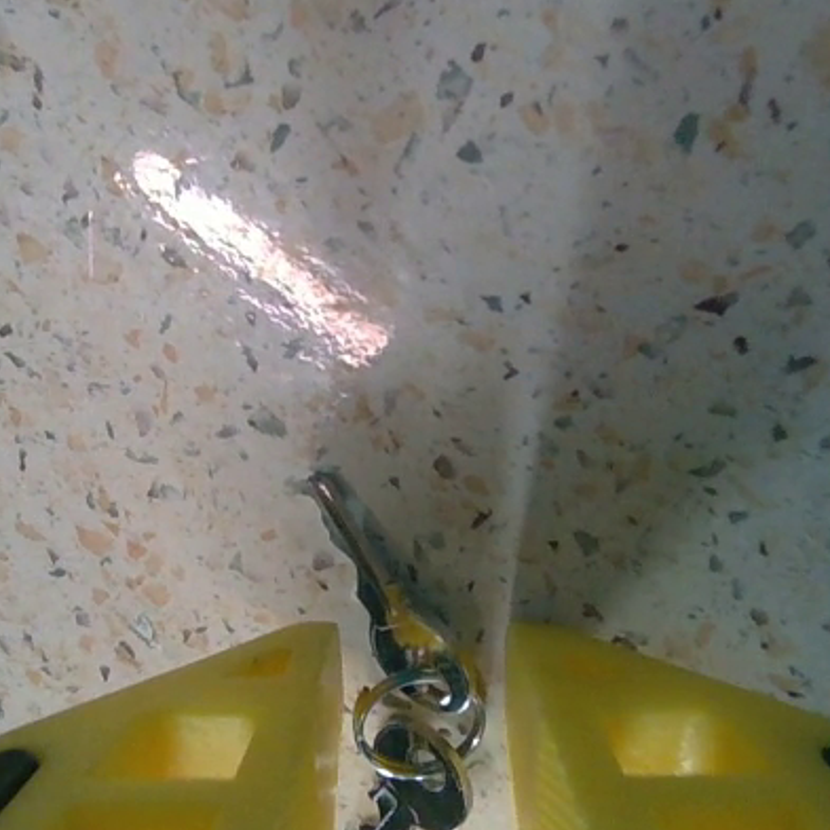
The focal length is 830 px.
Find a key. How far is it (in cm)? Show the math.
Pixel: (431, 805)
Edges: (376, 785), (469, 805)
Span in pixels = √((469 - 376)² + (805 - 785)²) = 95 px
Real span ≈ 1.2 cm
Distance from the camera = focal length × real span / span in pixels = 830 × 1.2 / 95 = 10.5 cm
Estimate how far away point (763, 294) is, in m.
0.07
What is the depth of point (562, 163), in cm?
7.4
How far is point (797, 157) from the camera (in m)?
0.07
